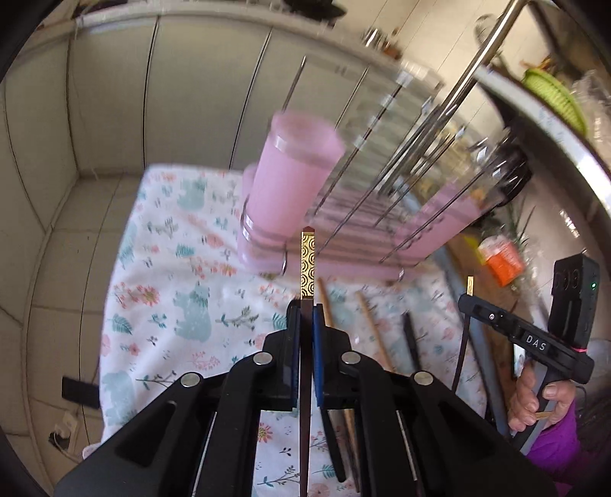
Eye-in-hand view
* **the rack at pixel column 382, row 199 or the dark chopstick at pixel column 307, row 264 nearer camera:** the dark chopstick
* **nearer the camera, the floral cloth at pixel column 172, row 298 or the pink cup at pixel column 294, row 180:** the pink cup
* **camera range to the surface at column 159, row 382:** 15.3 cm
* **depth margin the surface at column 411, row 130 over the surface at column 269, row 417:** 78.8 cm
